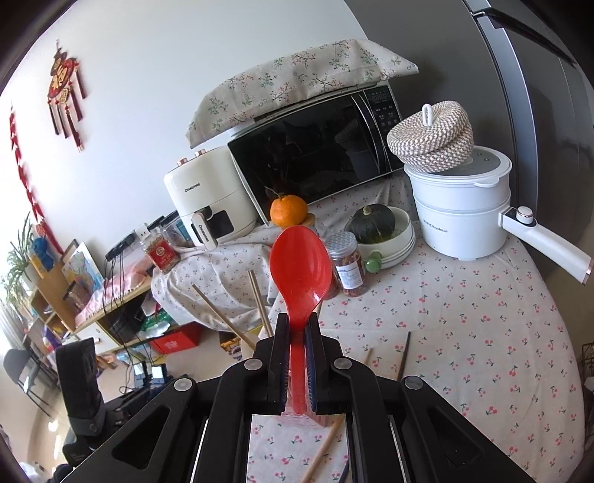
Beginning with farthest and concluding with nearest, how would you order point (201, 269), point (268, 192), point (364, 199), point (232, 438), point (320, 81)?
point (201, 269) > point (364, 199) > point (268, 192) > point (320, 81) > point (232, 438)

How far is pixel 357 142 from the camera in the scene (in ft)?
1.686

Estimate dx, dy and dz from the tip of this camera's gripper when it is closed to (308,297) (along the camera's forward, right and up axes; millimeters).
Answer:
(-6, 4, 17)

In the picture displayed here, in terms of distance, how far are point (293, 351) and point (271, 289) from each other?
1.916 ft

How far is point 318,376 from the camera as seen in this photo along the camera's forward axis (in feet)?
0.235

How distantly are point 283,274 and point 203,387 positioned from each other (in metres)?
0.073

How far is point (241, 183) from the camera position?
667mm

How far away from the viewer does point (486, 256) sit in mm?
349

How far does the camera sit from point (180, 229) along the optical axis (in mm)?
728

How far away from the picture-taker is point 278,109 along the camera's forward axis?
17.78 inches

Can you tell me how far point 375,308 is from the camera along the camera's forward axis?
39.4 cm

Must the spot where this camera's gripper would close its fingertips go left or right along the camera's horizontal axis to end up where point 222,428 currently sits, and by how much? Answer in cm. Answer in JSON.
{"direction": "left", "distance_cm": 2.1}

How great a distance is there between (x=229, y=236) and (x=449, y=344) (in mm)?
623

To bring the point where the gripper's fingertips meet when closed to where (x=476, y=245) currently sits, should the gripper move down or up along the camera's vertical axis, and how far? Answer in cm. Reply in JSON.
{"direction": "up", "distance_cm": 6.6}

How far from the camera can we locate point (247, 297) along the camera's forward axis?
0.724m

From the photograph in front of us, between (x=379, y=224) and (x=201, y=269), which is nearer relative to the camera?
(x=379, y=224)

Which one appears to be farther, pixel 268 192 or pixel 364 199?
pixel 364 199

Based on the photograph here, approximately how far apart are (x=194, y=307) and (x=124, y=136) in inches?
31.94

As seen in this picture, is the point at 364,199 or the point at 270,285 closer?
the point at 364,199

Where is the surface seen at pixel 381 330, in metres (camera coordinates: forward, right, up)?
(0.354, 0.138, -0.115)

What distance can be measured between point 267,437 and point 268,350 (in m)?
0.291

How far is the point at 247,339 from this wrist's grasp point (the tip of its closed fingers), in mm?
156

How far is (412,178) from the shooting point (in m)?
0.370

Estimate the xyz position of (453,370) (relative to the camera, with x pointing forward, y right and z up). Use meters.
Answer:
(0.239, 0.216, -0.152)

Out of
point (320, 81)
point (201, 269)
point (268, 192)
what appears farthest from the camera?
point (201, 269)

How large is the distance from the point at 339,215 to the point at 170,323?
2.446ft

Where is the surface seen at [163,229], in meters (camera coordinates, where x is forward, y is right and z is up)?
(0.715, -0.484, 0.114)
